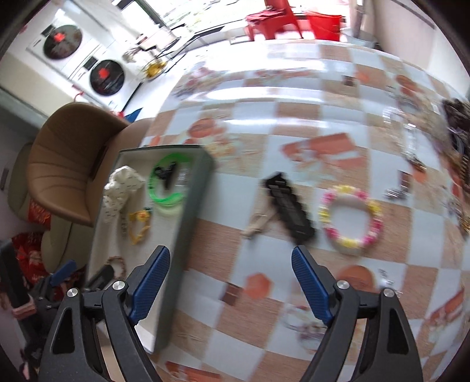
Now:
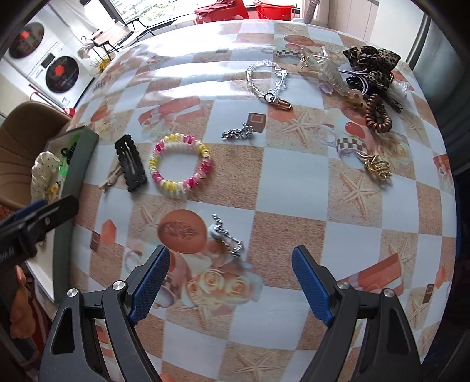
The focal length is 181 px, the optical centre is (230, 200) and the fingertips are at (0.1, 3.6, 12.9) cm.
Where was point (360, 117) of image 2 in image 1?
[457, 177]
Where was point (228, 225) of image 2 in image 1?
[390, 277]
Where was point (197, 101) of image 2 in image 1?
[351, 146]
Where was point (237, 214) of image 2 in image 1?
[397, 268]
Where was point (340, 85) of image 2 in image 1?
[447, 145]
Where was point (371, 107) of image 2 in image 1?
[464, 170]
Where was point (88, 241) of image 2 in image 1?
[216, 292]
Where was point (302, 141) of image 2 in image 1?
[430, 202]
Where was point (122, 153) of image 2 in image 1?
[278, 195]
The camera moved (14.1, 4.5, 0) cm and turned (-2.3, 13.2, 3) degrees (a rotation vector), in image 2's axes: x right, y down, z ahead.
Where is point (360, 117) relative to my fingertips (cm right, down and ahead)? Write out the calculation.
Same point in image 1: (457, 177)
Lens distortion: significant, but it mostly cancels in the depth
Corrected for the turn = (457, 177) rotated by (2.3, -13.2, -3) degrees = (372, 167)
Parallax in y = 167 − 117 = 50 px
Pixels from centre = 167 − 200 = -33 px
Depth = (focal length × move down − pixels from centre × move ahead) ÷ parallax = (181 × 4.5 − (-33) × 0) ÷ 50 = (814.5 − 0) ÷ 50 = 814.5 ÷ 50 = 16.3 cm
Right of the camera ≈ 16.1 cm
Down from the camera ≈ -10.2 cm
Offset = (right, down, depth) − fingertips = (16.1, -10.2, 16.3) − (0.1, 3.6, 12.9) = (16.0, -13.8, 3.4) cm
Between the fingers? no
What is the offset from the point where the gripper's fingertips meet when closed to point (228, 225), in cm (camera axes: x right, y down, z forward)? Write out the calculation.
Same point in image 1: (390, 277)
Lens distortion: too large to triangulate
Depth ≈ 15.9 cm
Right of the camera = (x − centre x) × depth ÷ focal length = (228 − 230) × 15.9 ÷ 181 = -0.2 cm
Down from the camera = (y − centre y) × depth ÷ focal length = (225 − 200) × 15.9 ÷ 181 = 2.2 cm
Offset = (right, down, depth) − fingertips = (-0.2, 2.2, 15.9) − (0.1, 3.6, 12.9) = (-0.3, -1.4, 3.0) cm
Between the fingers? no
